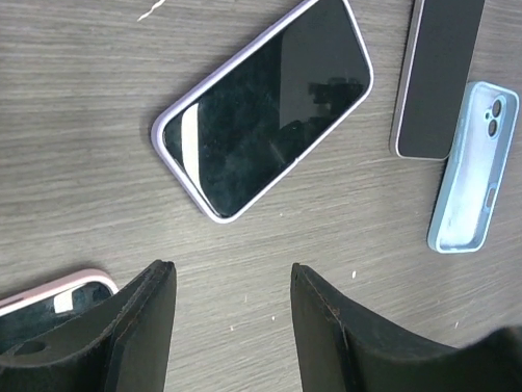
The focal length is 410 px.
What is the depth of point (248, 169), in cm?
24.5
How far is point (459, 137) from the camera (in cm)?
34.6
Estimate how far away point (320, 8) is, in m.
0.25
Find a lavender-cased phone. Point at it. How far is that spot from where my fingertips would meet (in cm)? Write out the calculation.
Where the fingertips would meet: pixel (232, 269), depth ≈ 14.9 cm
Lavender-cased phone: pixel (267, 103), depth ≈ 24.1 cm
Ahead = object depth - fingertip depth = 24.1 - 14.9 = 9.2 cm
Right of the fingertips ≈ 1.8 cm
Down from the fingertips ≈ -8.7 cm
Distance = sqrt(ahead^2 + right^2 + down^2) = sqrt(9.2^2 + 1.8^2 + (-8.7)^2) = 12.8 cm
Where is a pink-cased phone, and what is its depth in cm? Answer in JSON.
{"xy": [11, 303], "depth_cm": 19.9}
